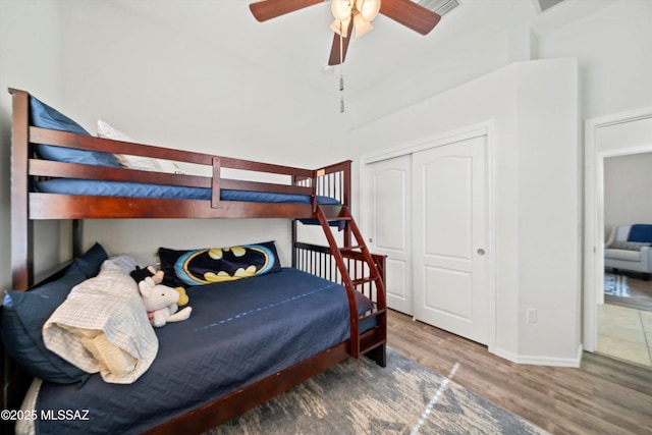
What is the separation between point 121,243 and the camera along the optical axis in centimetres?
202

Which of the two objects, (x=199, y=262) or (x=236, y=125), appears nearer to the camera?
(x=199, y=262)

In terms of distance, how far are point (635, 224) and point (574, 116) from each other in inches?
144

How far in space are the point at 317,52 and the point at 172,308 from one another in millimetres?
2803

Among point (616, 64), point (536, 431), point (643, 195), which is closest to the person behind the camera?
point (536, 431)

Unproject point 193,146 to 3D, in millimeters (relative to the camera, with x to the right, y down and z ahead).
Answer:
(-1385, -743, 2363)

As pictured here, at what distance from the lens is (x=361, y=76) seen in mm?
2971

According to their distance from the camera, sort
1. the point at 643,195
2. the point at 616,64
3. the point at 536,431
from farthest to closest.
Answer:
the point at 643,195 → the point at 616,64 → the point at 536,431

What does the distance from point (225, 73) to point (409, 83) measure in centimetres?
223

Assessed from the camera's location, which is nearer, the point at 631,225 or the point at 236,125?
the point at 236,125

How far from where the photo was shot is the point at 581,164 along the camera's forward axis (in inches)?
77.2

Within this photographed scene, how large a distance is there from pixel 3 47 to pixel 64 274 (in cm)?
117

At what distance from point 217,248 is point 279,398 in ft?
5.13

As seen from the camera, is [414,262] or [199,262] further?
[414,262]

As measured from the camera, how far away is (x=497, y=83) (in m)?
2.07

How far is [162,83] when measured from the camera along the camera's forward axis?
220 centimetres

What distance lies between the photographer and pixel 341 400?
59.8 inches

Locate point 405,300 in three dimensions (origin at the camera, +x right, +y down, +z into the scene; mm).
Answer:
(997, 1029, 2828)

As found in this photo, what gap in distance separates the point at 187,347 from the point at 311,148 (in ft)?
9.11

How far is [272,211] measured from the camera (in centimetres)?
167

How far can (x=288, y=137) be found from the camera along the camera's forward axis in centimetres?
308

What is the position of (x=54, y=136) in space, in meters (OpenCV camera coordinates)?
(-1.27, -0.38, 1.06)

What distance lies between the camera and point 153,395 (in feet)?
3.12
